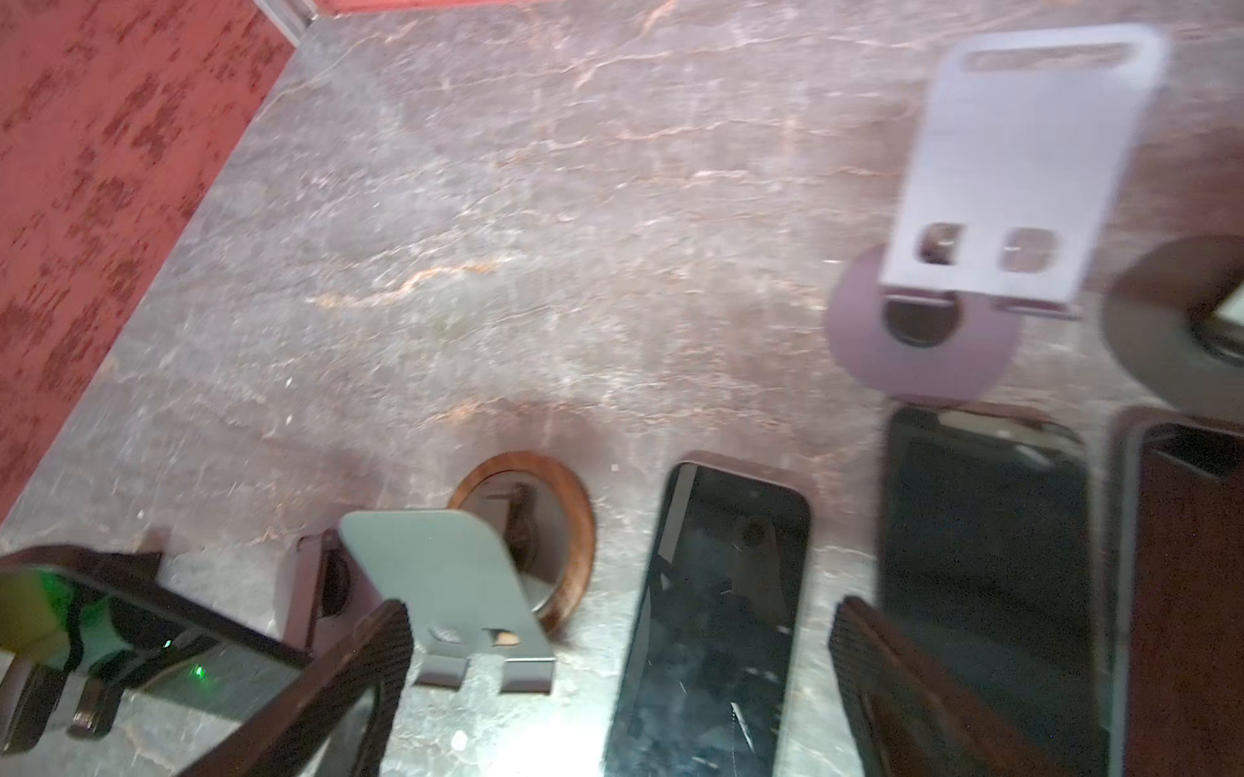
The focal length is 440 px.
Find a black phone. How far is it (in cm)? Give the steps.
Pixel: (727, 607)
Edges: (635, 617), (792, 641)
Size in the image = sqrt((792 - 635)**2 + (641 - 617)**2) = 159 px
Real size ~ 6.9 cm
Depth = focal length * real size / size in the image = 440 * 6.9 / 159 = 19.1 cm
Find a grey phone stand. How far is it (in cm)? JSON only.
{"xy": [445, 584], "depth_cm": 17.7}
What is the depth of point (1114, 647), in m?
0.160
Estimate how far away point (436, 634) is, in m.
0.201
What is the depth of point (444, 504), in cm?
26.1
